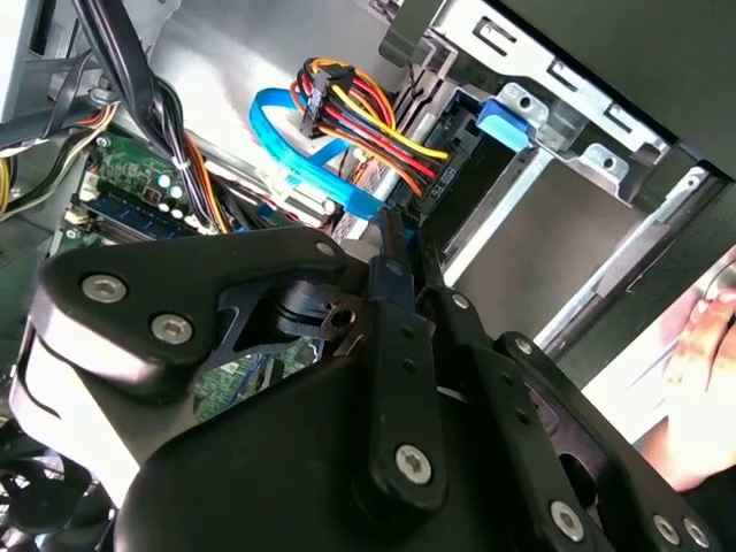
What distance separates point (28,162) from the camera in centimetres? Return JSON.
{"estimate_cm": 29.8}
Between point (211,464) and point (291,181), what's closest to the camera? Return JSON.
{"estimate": "point (211,464)"}
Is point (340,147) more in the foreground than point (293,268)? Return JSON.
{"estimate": false}
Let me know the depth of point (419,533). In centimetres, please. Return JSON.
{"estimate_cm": 6.4}
